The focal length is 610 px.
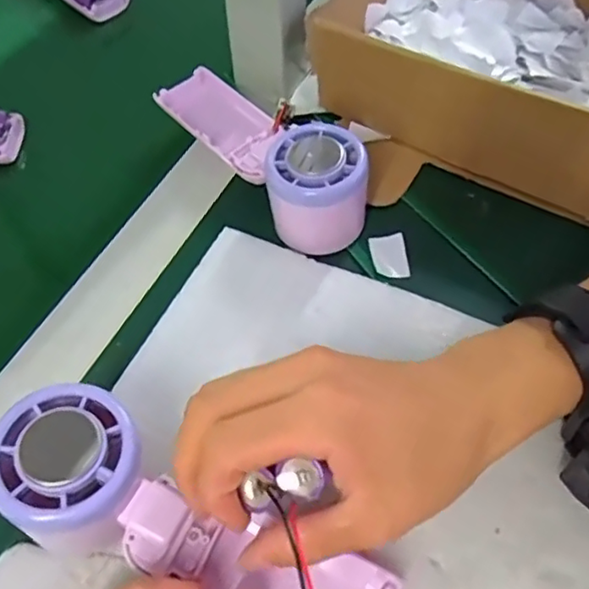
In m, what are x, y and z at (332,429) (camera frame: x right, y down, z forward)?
(0.013, 0.046, 0.209)

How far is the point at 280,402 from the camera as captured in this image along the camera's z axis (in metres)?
0.210

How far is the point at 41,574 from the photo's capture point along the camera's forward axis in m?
0.256

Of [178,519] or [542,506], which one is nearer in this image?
[178,519]

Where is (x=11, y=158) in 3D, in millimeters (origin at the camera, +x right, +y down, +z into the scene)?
(-191, -91, 410)

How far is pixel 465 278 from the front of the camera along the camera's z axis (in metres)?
0.350

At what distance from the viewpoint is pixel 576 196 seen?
360 mm

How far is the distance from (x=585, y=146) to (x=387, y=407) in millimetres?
211

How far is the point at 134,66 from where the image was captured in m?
0.573

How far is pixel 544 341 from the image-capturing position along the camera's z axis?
254 mm

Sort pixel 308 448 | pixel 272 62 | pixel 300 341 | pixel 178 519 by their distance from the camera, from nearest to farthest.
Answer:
pixel 308 448 < pixel 178 519 < pixel 300 341 < pixel 272 62

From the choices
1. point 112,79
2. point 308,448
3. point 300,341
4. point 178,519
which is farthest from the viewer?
point 112,79

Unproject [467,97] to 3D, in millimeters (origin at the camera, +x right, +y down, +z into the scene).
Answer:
(99, -112, 347)

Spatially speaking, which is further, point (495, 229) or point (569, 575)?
point (495, 229)

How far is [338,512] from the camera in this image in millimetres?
221

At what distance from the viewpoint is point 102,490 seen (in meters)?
0.229

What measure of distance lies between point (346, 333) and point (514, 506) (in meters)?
0.114

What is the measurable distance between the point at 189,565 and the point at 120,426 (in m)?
0.061

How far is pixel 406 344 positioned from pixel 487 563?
10.9 centimetres

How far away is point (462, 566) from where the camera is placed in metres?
0.258

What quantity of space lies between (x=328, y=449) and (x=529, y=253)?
20.9cm

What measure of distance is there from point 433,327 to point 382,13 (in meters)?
0.256

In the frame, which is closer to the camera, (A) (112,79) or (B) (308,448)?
(B) (308,448)
